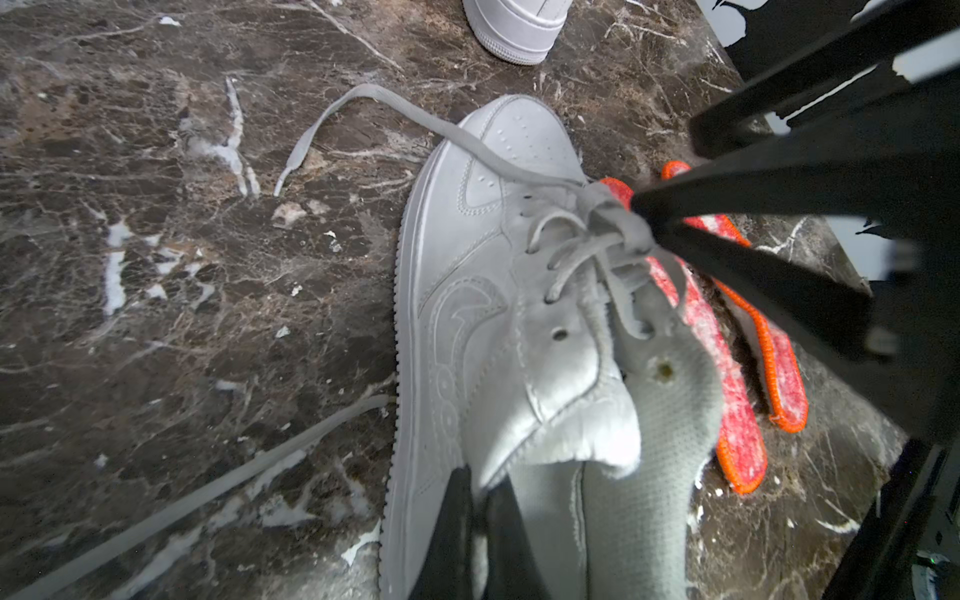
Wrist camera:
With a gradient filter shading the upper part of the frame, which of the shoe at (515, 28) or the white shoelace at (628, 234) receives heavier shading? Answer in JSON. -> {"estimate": "the shoe"}
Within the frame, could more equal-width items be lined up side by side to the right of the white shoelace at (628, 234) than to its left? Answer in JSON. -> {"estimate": "no"}
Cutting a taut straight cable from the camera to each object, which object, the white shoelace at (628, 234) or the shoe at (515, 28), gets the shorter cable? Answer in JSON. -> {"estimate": "the white shoelace"}
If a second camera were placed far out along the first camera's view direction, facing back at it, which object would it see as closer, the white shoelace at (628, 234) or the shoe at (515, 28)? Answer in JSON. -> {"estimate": "the shoe"}
